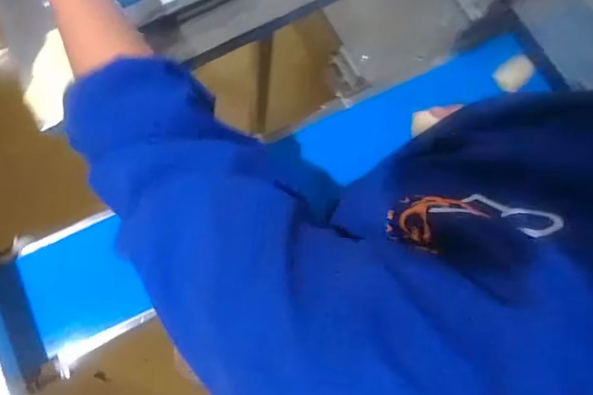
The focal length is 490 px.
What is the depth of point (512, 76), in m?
0.756
